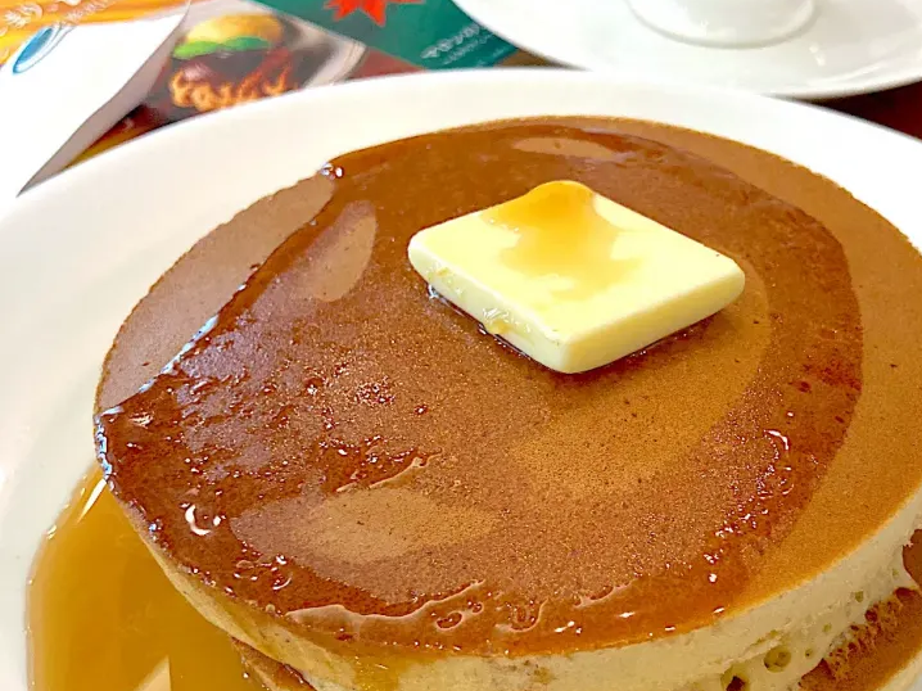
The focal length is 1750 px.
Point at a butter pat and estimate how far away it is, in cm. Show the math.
Location: (574, 276)
Opposite edges: (410, 257), (739, 293)
Apparent size = sqrt((739 - 410)^2 + (293 - 257)^2) = 331 px
Physical size ≈ 5.3 cm
Depth = focal length * physical size / apparent size = 1750 * 5.3 / 331 = 28.0 cm
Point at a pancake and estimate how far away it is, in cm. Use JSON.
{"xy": [538, 474], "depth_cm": 26.3}
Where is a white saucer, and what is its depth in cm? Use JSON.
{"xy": [846, 44], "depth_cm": 40.2}
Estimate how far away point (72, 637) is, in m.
0.292
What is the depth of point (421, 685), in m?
0.252
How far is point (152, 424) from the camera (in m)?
0.275
